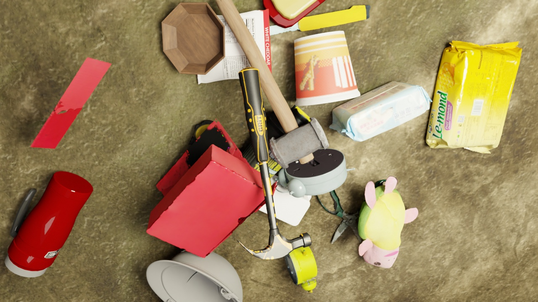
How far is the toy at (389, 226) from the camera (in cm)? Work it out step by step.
Edge pixels: (394, 176), (373, 265)
Physical size across the line of sight ≈ 20.2 cm
Size in the image = sqrt((394 - 373)^2 + (265 - 176)^2) = 91 px
Focal length ≈ 390 px
Distance = focal length * physical size / size in the image = 390 * 20.2 / 91 = 86.6 cm
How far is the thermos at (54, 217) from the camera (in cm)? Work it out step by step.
Edge pixels: (71, 173), (17, 275)
Physical size across the line of sight ≈ 22.4 cm
Size in the image = sqrt((71 - 17)^2 + (275 - 173)^2) = 115 px
Distance = focal length * physical size / size in the image = 390 * 22.4 / 115 = 76.0 cm
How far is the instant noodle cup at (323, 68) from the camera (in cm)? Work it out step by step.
Edge pixels: (326, 32), (326, 103)
Physical size across the line of sight ≈ 13.5 cm
Size in the image = 103 - 32 = 71 px
Distance = focal length * physical size / size in the image = 390 * 13.5 / 71 = 74.2 cm
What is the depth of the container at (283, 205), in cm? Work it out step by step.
Edge pixels: (262, 205), (299, 222)
Physical size across the line of sight ≈ 8.8 cm
Size in the image = sqrt((299 - 262)^2 + (222 - 205)^2) = 41 px
Distance = focal length * physical size / size in the image = 390 * 8.8 / 41 = 83.7 cm
